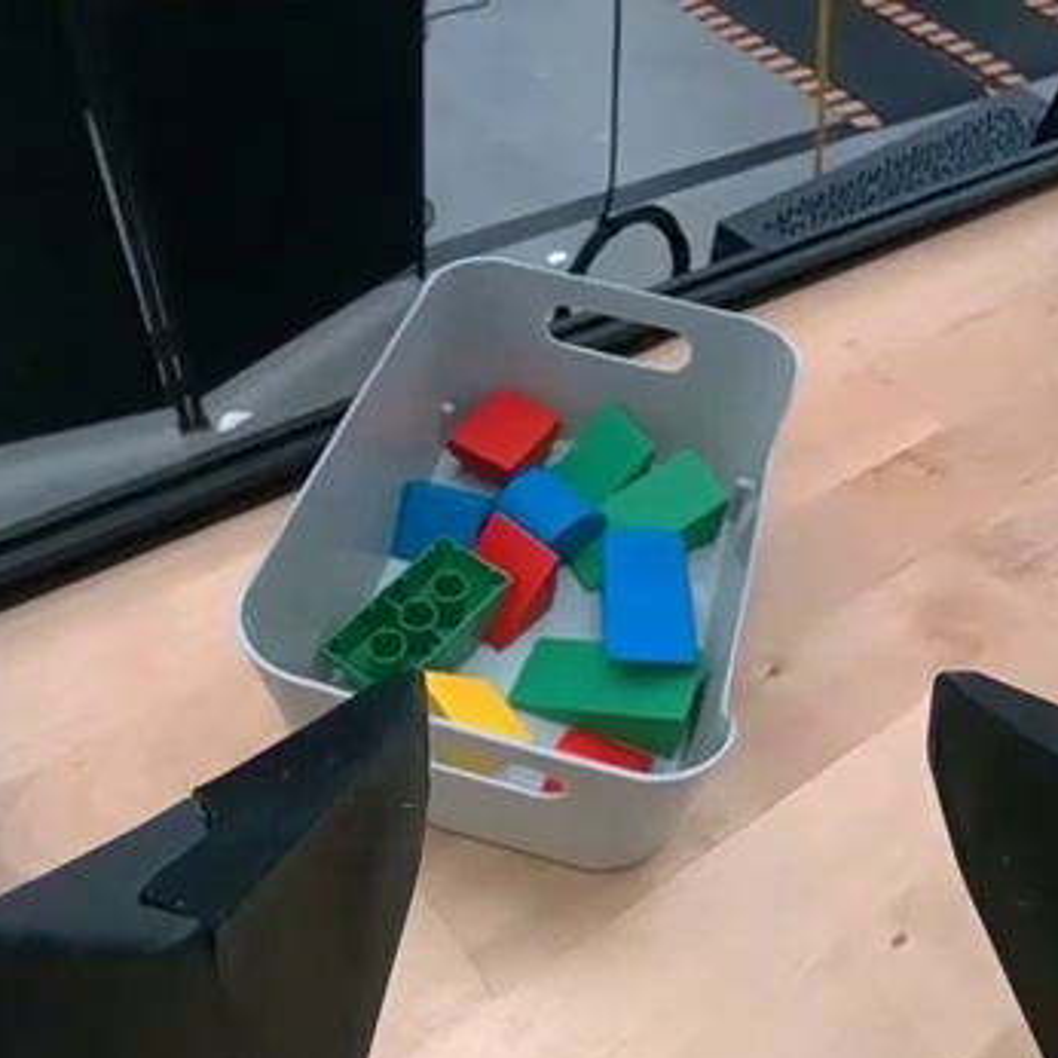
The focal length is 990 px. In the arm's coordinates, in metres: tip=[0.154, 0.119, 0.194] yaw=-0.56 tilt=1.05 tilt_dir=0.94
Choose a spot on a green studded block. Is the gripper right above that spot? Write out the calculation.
Green studded block: at (426, 616)
Where the gripper would land: below the image
Offset right in the image ≈ -0.043 m
Offset up in the image ≈ 0.154 m
Image right, in the arm's axes = (cos(yaw), sin(yaw)) = (cos(-0.56), sin(-0.56)) = (0.847, -0.531)
Image up, in the arm's axes = (-sin(yaw), cos(yaw)) = (0.531, 0.847)
Move = offset right × image right + offset up × image up = -0.043 × (0.847, -0.531) + 0.154 × (0.531, 0.847) = (0.045, 0.153) m
New position = tip + move = (0.154, 0.119) + (0.045, 0.153) = (0.199, 0.272) m
Distance to move = √(0.045² + 0.153²) = 0.159 m
Lined up (within 0.02 m)? 0.159 ≥ 0.02, so no
